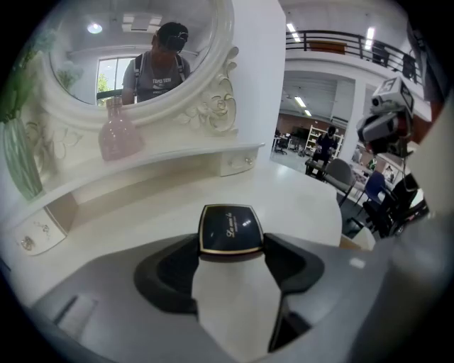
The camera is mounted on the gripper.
The width across the compact near 230,229 works out to 5.9 cm.
In camera coordinates, the compact near 230,229 has a depth of 9.4 cm.
